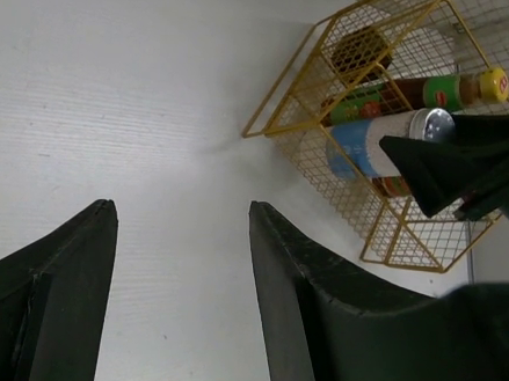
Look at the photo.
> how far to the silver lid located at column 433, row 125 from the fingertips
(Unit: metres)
0.329 metres, roughly.
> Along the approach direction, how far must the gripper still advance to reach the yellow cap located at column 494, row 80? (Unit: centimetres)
Approximately 22.2 centimetres.
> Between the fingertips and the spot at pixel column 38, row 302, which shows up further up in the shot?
The fingertips are further up in the shot.
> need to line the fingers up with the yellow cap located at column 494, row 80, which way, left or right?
Right, that's it.
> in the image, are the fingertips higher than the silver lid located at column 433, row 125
No.
